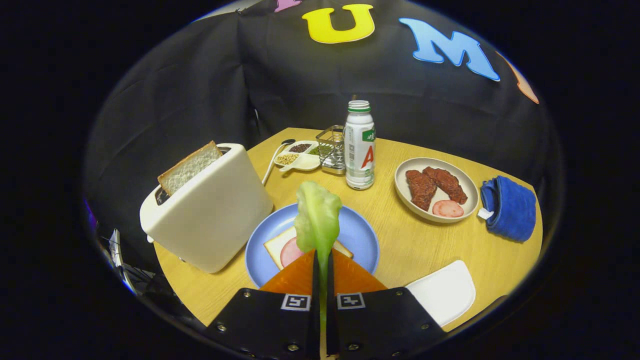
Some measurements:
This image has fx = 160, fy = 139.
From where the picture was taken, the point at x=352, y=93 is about 51.6 centimeters away.
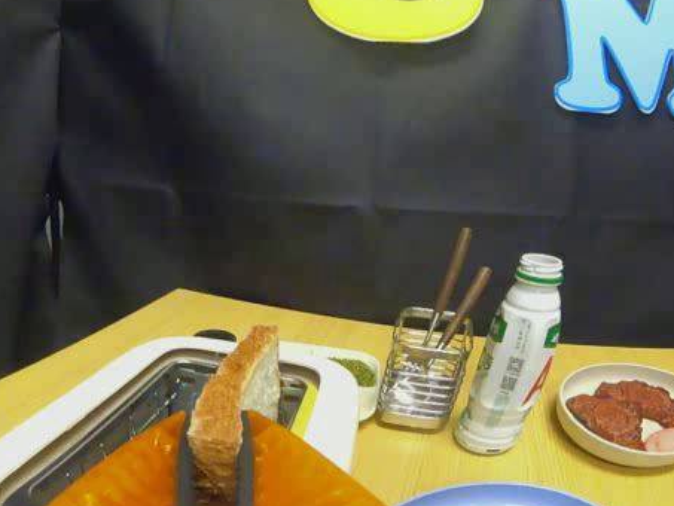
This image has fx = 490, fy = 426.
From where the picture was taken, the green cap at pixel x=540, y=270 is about 37.2 centimeters away.
